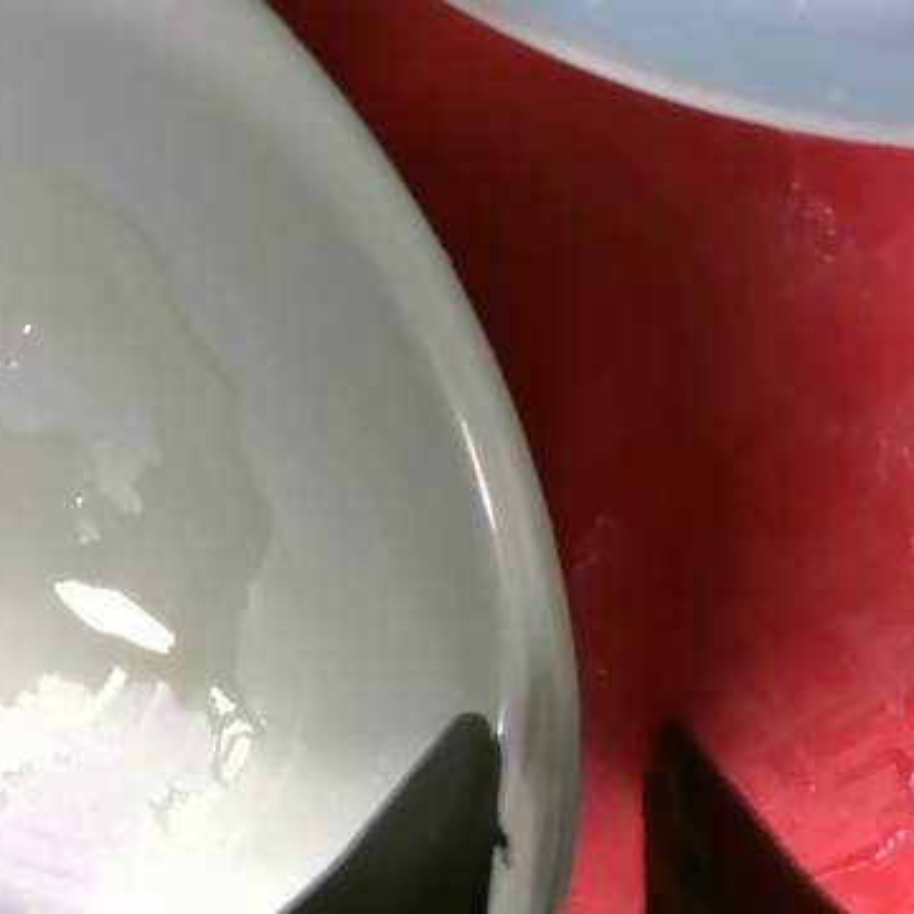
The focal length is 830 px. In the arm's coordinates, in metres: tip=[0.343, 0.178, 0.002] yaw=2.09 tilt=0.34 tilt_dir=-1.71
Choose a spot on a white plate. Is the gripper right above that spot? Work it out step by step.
White plate: pixel (77, 760)
Where the gripper would land: (569, 741)
Offset right in the picture ≈ -0.076 m
Offset up in the picture ≈ -0.016 m
Picture right, in the arm's axes = (cos(yaw), sin(yaw)) = (cos(2.09), sin(2.09)) = (-0.496, 0.868)
Picture up, in the arm's axes = (-sin(yaw), cos(yaw)) = (-0.868, -0.496)
Move = offset right · picture right + offset up · picture up = -0.076 · (-0.496, 0.868) + (-0.016) · (-0.868, -0.496) = (0.052, -0.058) m
Goal = tip + move = (0.343, 0.178) + (0.052, -0.058) = (0.395, 0.120) m
Length of the move = √(0.052² + (-0.058)²) = 0.078 m
Lined up (within 0.02 m)? 0.078 ≥ 0.02, so no
